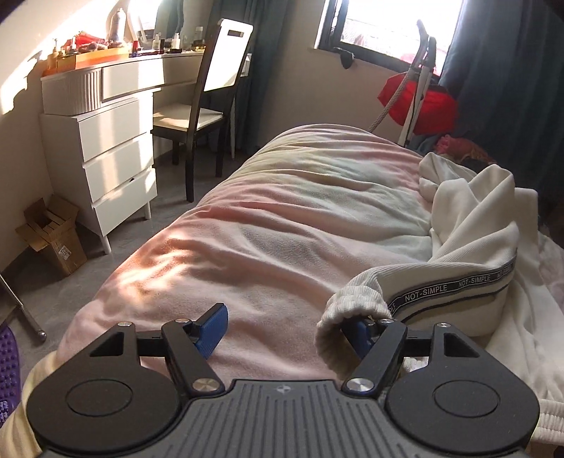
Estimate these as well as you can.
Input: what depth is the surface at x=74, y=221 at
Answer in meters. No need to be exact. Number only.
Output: 0.82
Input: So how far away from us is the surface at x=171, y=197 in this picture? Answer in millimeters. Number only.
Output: 1363
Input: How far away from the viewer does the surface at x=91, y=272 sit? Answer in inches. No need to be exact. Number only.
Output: 36
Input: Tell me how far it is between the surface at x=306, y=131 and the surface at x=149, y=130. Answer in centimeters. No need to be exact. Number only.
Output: 75
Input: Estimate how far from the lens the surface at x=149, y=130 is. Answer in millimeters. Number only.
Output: 919
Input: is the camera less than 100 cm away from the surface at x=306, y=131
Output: yep
